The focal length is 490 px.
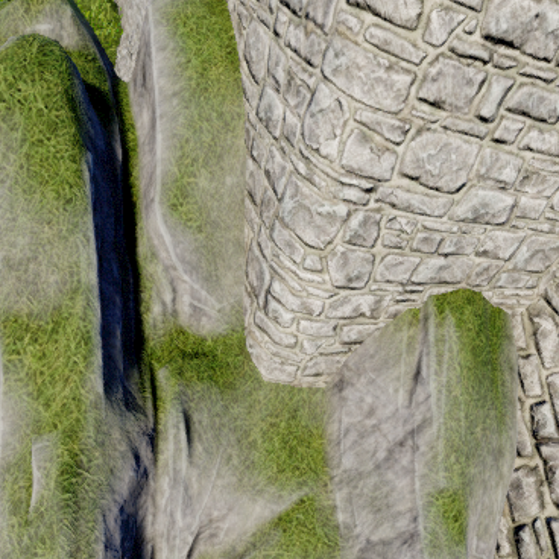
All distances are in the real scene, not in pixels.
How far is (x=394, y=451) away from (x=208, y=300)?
318 cm

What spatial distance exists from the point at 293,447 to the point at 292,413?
1.51 ft

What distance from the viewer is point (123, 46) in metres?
18.0

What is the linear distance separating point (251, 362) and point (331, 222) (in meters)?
2.45

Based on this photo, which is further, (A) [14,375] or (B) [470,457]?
(B) [470,457]

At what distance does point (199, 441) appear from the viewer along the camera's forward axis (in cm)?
605

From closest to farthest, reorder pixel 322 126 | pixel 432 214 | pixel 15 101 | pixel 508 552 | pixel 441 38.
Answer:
pixel 441 38, pixel 322 126, pixel 432 214, pixel 15 101, pixel 508 552

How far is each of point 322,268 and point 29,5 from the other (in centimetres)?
551

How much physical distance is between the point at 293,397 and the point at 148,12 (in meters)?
5.70

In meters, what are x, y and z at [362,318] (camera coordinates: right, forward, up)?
(1.07, 6.12, -0.52)

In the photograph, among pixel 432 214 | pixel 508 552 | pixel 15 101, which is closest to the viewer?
pixel 432 214

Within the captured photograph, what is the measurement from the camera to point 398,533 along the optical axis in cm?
549

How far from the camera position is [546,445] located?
6.40 metres

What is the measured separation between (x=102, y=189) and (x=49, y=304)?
1.61 m

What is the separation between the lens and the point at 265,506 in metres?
6.19

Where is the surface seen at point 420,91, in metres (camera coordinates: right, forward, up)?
(1.25, 4.46, 1.60)

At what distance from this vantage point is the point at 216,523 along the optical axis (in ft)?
20.4

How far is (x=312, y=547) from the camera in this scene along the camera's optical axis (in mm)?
5913

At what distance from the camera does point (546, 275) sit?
6754 mm

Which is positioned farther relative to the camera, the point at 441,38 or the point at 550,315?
the point at 550,315

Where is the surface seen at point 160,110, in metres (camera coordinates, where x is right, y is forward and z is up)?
(-1.52, 6.99, 2.15)

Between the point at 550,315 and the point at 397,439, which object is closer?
the point at 397,439

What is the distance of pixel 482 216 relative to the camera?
222 inches
